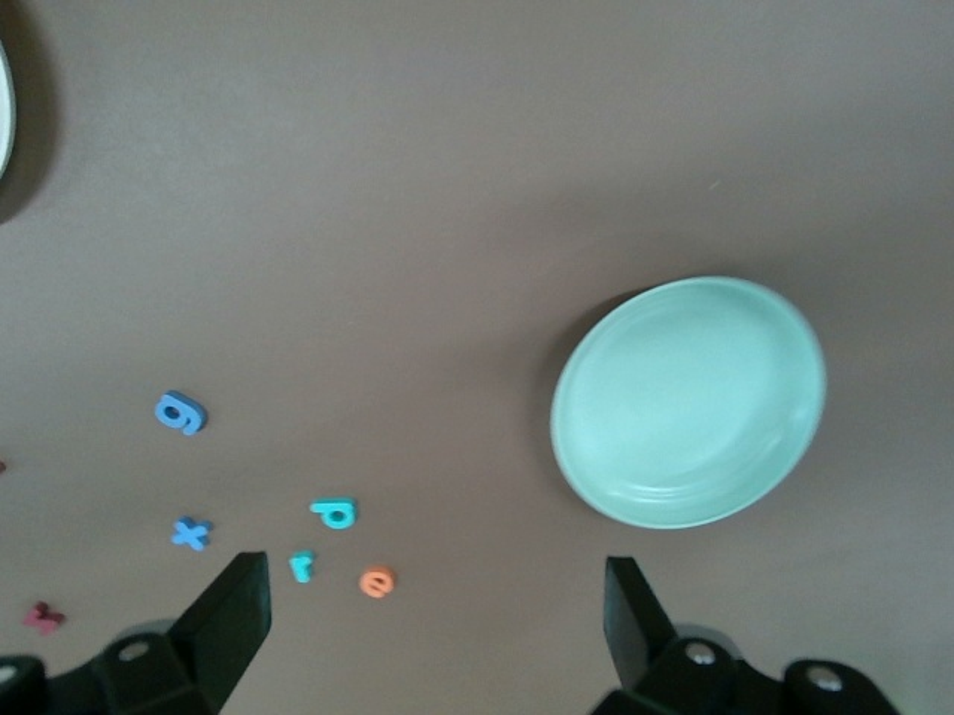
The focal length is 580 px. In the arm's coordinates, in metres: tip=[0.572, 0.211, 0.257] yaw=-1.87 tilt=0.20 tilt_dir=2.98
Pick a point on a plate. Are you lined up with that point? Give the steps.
Plate: pixel (690, 395)
Where the gripper would land: (451, 328)
Error right in the image ≈ 0.179 m
Error up in the image ≈ -0.055 m
Image right, in the arm's axes = (cos(yaw), sin(yaw)) = (cos(-1.87), sin(-1.87)) = (-0.295, -0.956)
Image up, in the arm's axes = (-sin(yaw), cos(yaw)) = (0.956, -0.295)
Move = error right × image right + error up × image up = 0.179 × (-0.295, -0.956) + (-0.055) × (0.956, -0.295) = (-0.105, -0.155) m
Target = tip + move = (0.572, 0.211) + (-0.105, -0.155) = (0.467, 0.056) m
Distance to move = √((-0.105)² + (-0.155)²) = 0.187 m
Lined up (within 0.02 m)? 0.187 ≥ 0.02, so no
